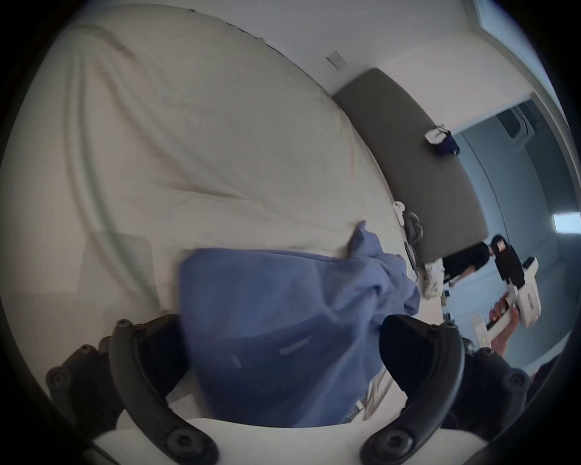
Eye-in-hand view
Operator: Does point (326, 149) sit beyond the 60 cm mark from the camera? True or false?
Robot: false
Operator: Does point (316, 156) sit beyond the 20 cm mark from the camera? True or false?
Robot: true
Operator: Does point (390, 174) sit beyond the 200 cm mark from the camera? True or false?
Robot: false
Operator: Does point (250, 157) sit beyond the 7 cm mark from the camera? True or false?
Robot: true
Operator: Does point (363, 202) sit beyond the 90 cm mark from the camera? True or false?
Robot: false
Operator: Does point (245, 196) sit beyond the 6 cm mark from the camera? True or false?
Robot: true
Operator: What is the distance between the camera and point (180, 181) in centimetres? Tell me briefly.
Robot: About 9.9 cm from the camera.
Operator: What's the distance between point (250, 157) and point (363, 202) in centimetres? Tell me briefly.
Robot: Roughly 30.4 cm.
